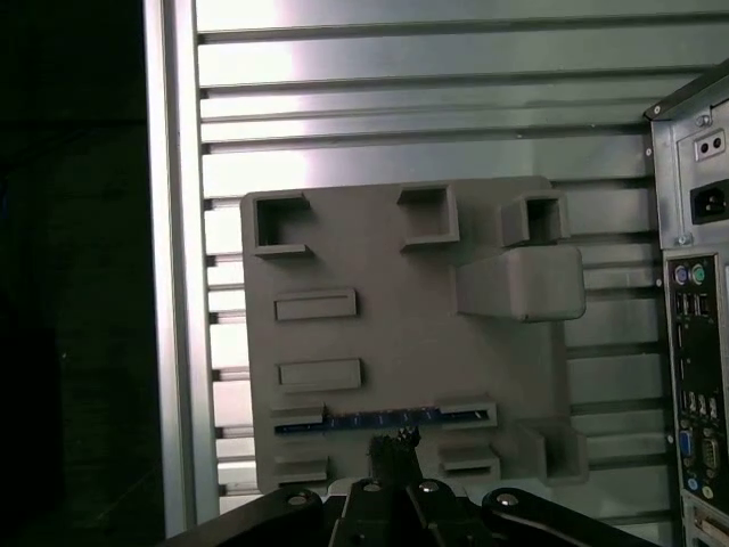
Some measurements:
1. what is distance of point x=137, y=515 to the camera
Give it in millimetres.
Approximately 1095 millimetres
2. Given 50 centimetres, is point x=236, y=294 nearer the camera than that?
Yes
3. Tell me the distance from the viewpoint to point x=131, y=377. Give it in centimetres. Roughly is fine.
Approximately 111 centimetres
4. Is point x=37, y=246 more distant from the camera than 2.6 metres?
No
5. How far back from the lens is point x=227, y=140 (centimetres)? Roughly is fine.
Approximately 32 centimetres
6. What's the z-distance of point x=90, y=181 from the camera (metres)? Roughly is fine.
Approximately 1.12 metres
